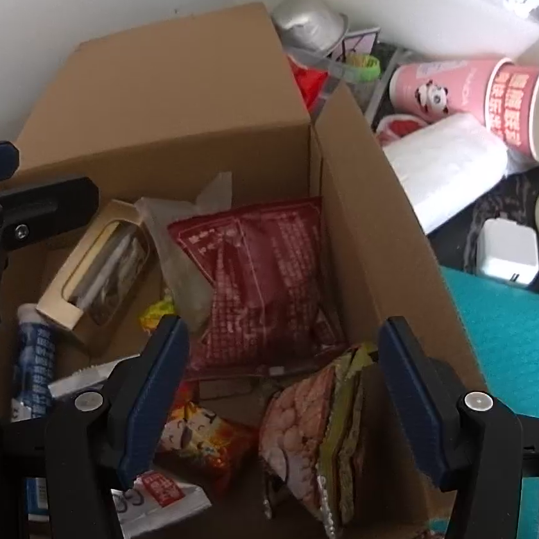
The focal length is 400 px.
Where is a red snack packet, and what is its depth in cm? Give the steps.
Pixel: (258, 255)
Opposite edges: (244, 207), (269, 365)
Span in the image = √((269 − 244)² + (365 − 207)²) = 160 px
Physical span ≈ 9.3 cm
Distance from the camera = focal length × physical span ÷ span in the image = 400 × 9.3 ÷ 160 = 23.3 cm
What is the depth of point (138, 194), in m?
0.269
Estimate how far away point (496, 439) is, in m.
0.060
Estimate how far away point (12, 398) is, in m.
0.200
